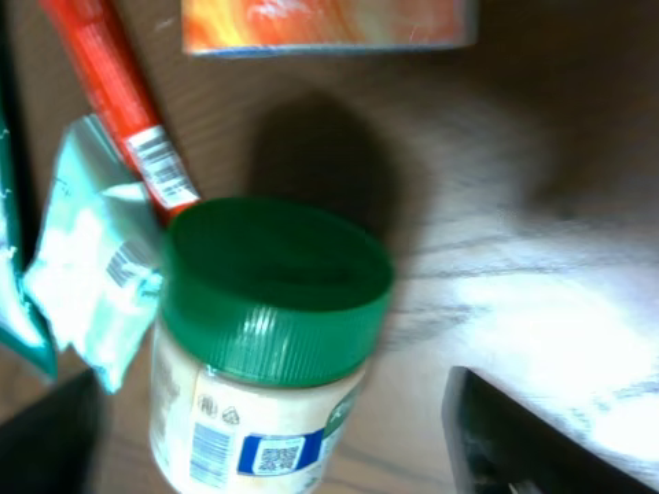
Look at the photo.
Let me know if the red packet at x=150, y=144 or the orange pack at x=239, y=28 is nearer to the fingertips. the orange pack
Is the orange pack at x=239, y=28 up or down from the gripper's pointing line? up
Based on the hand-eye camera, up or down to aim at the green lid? up
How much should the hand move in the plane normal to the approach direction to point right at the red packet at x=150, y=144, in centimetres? 4.9 cm to the left, 3.4 cm up
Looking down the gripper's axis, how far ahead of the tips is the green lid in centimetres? 1.7 cm
